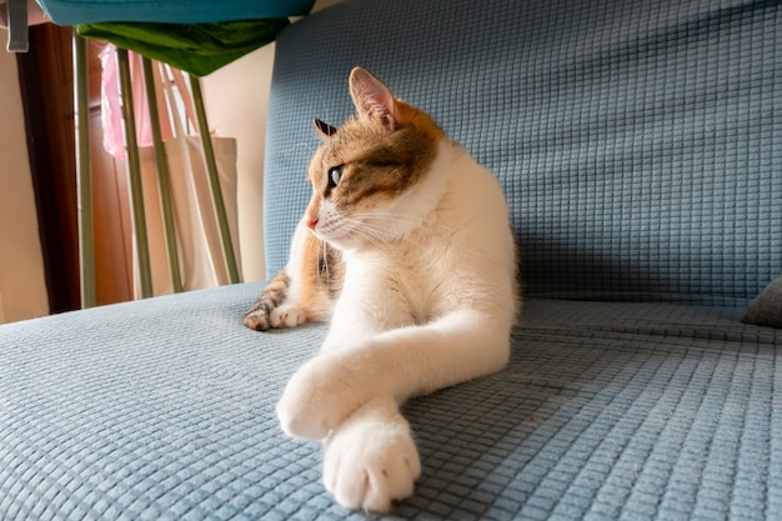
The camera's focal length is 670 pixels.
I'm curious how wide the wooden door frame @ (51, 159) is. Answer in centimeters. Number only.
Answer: 8.9
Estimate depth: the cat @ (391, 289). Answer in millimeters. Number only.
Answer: 592
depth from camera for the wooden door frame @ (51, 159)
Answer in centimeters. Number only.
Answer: 140.1
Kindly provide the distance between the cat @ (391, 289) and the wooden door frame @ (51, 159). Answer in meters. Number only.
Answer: 1.105
